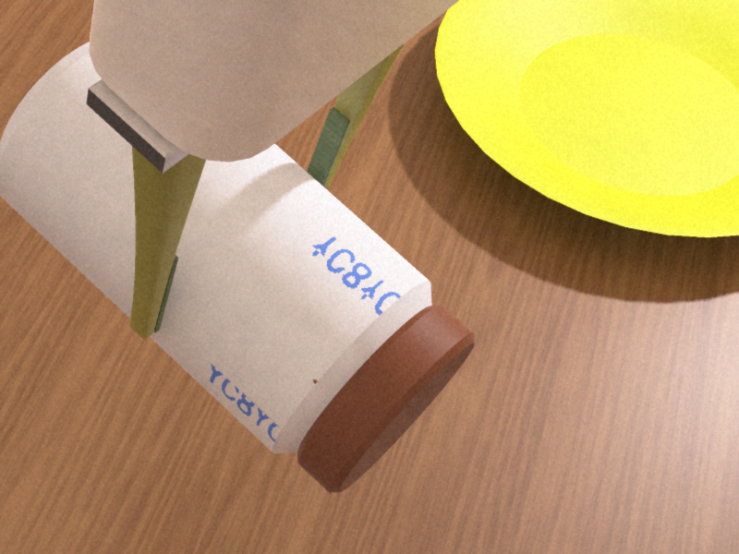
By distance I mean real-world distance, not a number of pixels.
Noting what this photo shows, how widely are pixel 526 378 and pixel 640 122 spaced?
0.157 m

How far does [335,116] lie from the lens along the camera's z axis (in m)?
0.367

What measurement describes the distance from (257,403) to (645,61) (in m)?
0.354

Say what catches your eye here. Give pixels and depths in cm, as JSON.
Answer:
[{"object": "jar", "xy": [246, 283], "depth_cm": 34.9}]

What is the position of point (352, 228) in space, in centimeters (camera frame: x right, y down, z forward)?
(-0.4, -1.3, 36.4)

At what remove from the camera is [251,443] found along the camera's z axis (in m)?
0.481

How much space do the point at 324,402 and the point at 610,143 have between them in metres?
0.292

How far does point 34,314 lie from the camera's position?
507 mm

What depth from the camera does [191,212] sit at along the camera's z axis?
35.3cm

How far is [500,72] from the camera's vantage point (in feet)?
2.027

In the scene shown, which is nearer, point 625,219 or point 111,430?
point 111,430

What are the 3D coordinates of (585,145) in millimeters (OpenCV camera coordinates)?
(93, -57, 599)

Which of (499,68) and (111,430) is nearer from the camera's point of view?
(111,430)

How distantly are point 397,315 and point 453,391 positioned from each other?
15.9cm

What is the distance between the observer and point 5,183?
1.226 feet

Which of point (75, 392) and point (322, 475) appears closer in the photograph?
point (322, 475)

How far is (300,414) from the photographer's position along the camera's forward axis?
13.75 inches

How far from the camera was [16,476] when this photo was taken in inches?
18.16
